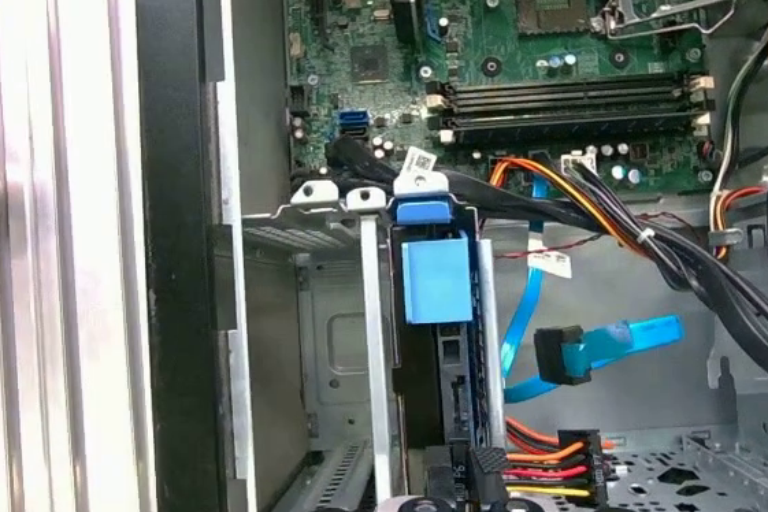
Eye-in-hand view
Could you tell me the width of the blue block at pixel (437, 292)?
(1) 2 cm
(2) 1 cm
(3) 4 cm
1
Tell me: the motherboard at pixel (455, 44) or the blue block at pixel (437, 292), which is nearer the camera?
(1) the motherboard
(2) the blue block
2
